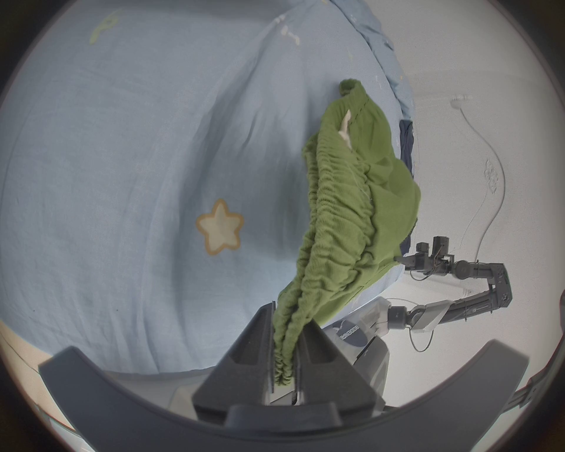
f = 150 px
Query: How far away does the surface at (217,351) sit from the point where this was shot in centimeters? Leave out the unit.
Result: 10.8
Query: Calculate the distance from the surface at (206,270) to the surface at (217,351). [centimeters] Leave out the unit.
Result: 8.2
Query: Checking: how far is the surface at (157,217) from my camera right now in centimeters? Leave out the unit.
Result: 7.7
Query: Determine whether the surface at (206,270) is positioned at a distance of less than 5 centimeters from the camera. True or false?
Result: false
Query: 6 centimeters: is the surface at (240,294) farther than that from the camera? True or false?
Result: true
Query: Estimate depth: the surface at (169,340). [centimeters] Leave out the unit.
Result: 8.2
